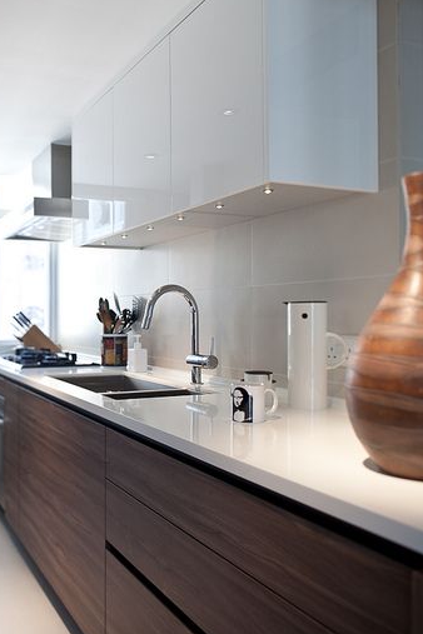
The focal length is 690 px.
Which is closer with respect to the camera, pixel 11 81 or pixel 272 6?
pixel 272 6

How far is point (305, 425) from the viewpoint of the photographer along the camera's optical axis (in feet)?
5.52

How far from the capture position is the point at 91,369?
129 inches

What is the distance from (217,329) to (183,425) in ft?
3.98

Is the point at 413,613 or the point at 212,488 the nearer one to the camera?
the point at 413,613

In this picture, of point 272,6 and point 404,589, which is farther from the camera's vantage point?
point 272,6

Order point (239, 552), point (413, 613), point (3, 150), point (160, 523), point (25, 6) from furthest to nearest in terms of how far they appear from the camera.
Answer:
point (3, 150) → point (25, 6) → point (160, 523) → point (239, 552) → point (413, 613)

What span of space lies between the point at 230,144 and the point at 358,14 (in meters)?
0.51

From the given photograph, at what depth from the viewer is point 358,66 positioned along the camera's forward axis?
6.45ft

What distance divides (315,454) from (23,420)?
2010 mm

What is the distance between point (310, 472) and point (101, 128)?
231 centimetres

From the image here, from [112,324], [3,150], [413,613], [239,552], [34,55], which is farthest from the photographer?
[3,150]

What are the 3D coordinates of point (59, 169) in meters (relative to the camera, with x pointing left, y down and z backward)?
(0.90, -0.87, -4.06)

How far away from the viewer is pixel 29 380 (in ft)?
9.36

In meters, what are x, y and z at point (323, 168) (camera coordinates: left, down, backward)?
(-0.31, -0.41, -1.90)

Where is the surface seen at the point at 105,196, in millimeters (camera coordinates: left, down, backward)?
(468, -531, -3045)

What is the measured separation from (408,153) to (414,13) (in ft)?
1.31

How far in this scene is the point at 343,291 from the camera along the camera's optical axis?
210 centimetres

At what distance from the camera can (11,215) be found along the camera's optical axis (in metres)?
4.00

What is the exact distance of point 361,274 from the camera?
2033mm

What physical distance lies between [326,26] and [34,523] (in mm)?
2173

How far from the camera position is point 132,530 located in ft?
5.78

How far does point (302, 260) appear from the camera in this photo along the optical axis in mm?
2284
